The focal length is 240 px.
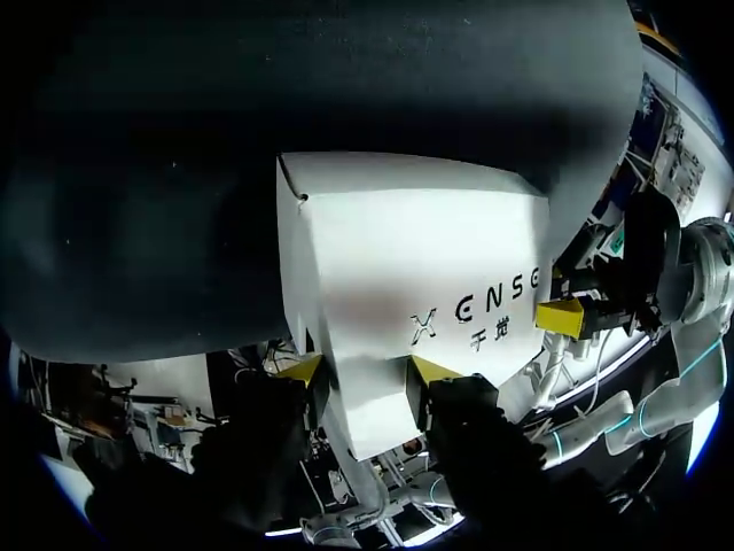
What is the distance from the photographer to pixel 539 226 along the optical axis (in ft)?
0.474

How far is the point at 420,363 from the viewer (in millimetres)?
101

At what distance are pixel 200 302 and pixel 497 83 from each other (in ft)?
0.857

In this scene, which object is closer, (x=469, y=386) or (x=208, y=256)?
(x=469, y=386)

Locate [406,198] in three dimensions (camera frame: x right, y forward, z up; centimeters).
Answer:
(1.5, 9.5, 2.9)

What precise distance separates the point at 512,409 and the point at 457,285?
20.356ft

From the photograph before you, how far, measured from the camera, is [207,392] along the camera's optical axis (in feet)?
5.915

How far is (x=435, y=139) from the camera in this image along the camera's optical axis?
0.132 metres

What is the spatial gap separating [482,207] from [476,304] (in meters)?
0.053

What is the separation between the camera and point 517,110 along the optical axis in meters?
0.132

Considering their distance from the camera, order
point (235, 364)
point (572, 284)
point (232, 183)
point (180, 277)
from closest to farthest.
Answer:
1. point (232, 183)
2. point (180, 277)
3. point (572, 284)
4. point (235, 364)

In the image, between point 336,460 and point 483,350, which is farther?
point 336,460

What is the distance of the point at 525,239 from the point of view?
137 millimetres

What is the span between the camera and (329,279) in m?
0.089

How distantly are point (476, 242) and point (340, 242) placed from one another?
0.072 metres

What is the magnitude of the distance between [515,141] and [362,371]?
0.206 metres

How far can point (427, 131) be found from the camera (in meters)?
0.126

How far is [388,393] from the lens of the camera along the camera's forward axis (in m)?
0.111

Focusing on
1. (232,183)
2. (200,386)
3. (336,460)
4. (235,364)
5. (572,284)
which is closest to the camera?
(232,183)

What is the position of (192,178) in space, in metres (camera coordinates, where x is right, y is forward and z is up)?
(-0.087, 0.089, 0.045)

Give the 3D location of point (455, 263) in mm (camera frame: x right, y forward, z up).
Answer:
(42, 113, 3)

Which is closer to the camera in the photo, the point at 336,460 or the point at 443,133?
the point at 443,133

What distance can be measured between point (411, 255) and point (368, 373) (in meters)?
0.057
